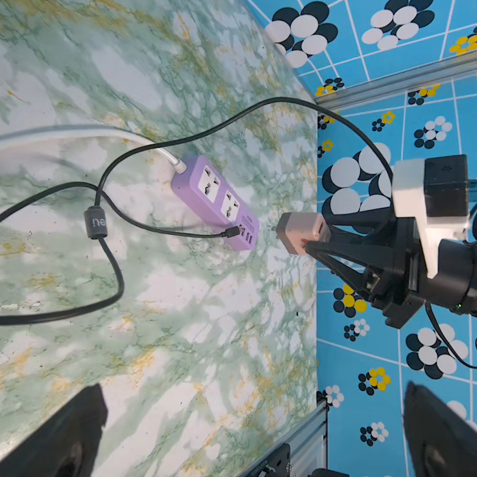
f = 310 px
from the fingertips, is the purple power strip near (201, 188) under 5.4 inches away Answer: Nope
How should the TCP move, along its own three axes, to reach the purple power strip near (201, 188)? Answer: 2.2 inches left; 1.7 inches down; 11.6 inches forward
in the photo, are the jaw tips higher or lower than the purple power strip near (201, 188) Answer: Lower
